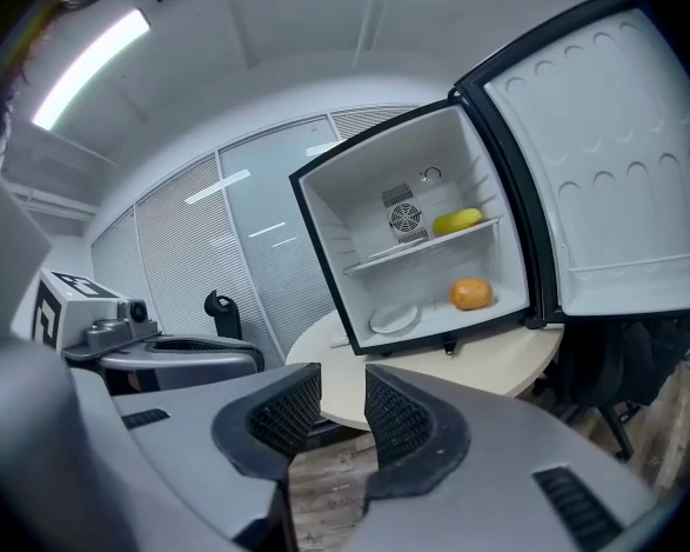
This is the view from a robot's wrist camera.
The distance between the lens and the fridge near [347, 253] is 0.476 meters.
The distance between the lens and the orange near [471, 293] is 0.318 meters.
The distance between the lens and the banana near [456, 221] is 0.358 meters.
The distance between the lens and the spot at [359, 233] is 0.547 meters.
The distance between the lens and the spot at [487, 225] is 0.295 meters.
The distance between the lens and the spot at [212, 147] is 1.230 meters.
